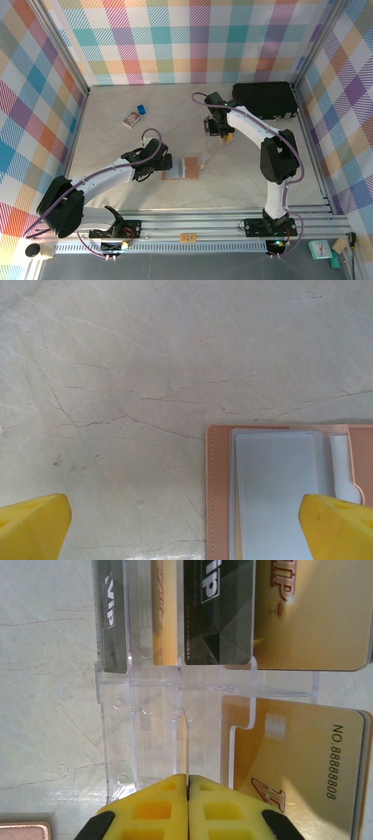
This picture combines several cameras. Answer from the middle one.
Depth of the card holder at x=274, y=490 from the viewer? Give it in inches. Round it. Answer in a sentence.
The card holder at x=274, y=490 has a depth from the camera of 6 inches.
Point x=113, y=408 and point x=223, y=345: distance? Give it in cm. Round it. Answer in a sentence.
As the crow flies, point x=113, y=408 to point x=223, y=345 is 9 centimetres.
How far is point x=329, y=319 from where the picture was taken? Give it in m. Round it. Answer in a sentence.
Along the camera's viewing axis, point x=329, y=319 is 0.18 metres out.
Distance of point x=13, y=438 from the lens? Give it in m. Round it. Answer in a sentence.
Point x=13, y=438 lies at roughly 0.15 metres from the camera.
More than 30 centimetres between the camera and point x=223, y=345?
No.
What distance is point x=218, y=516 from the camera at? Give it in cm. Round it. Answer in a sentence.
Point x=218, y=516 lies at roughly 16 centimetres from the camera.
